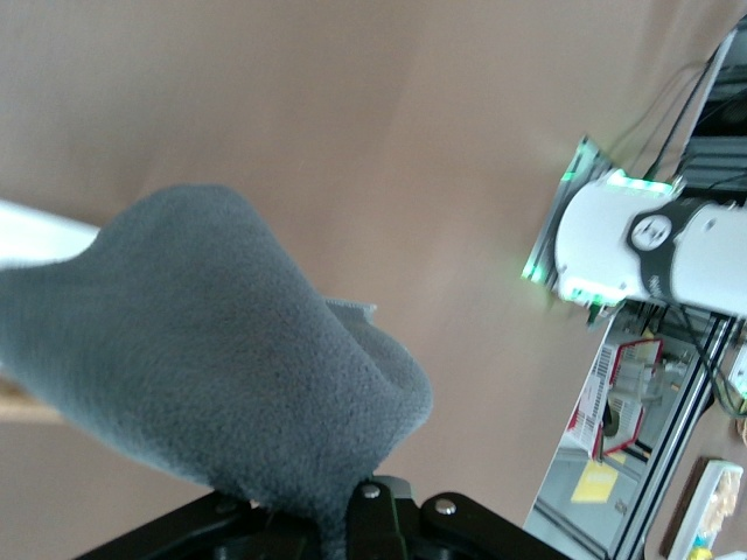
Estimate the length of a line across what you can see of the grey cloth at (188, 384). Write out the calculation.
Real span ≈ 7.3 cm
Edge pixels: (142, 461), (276, 242)
Span in pixels = √((276 − 142)² + (461 − 242)²) = 257 px
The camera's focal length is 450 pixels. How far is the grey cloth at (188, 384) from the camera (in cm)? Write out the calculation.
Depth = focal length × real span / span in pixels = 450 × 7.3 / 257 = 12.8 cm
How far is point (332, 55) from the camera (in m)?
0.37
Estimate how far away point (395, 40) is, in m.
0.40
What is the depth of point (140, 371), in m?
0.12
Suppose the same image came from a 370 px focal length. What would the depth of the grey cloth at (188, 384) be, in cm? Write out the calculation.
Depth = focal length × real span / span in pixels = 370 × 7.3 / 257 = 10.5 cm
